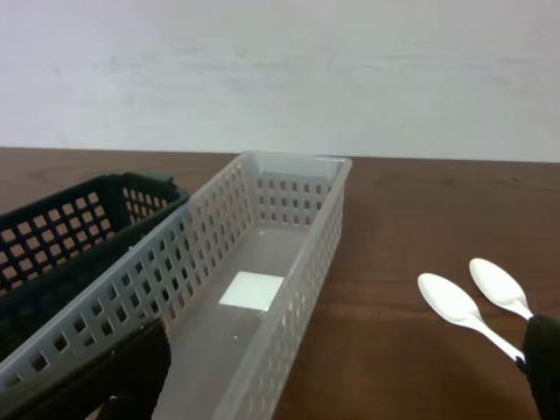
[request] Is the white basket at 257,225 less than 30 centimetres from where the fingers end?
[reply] No
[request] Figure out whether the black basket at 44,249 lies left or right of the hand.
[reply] Left
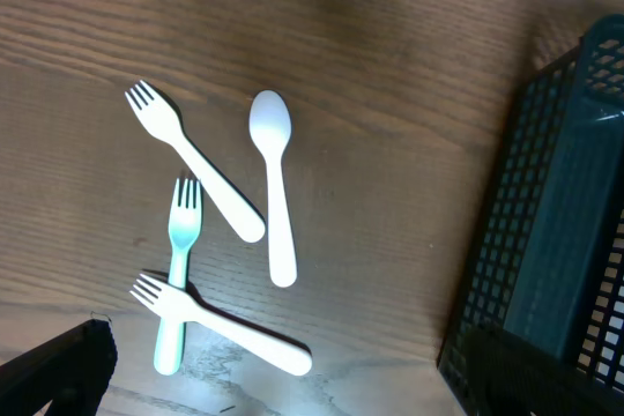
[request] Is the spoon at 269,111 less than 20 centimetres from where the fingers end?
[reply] No
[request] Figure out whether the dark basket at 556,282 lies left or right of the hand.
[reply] Right
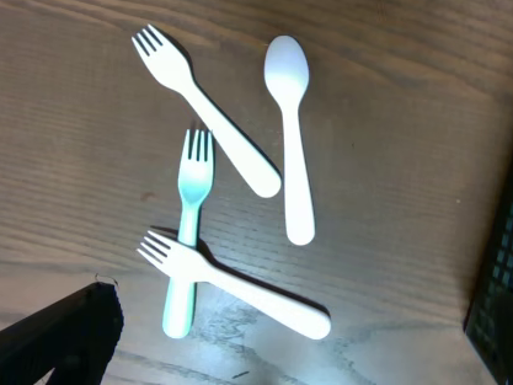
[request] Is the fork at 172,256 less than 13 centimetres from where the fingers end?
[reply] No
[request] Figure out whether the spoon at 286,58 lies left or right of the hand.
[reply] Left
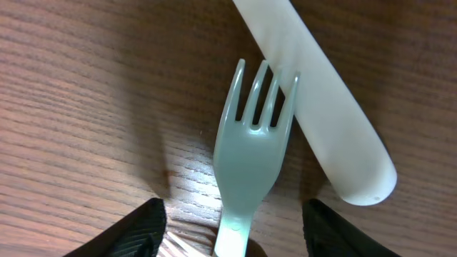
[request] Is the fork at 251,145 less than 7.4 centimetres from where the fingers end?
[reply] Yes
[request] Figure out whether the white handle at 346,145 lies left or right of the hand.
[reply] Right
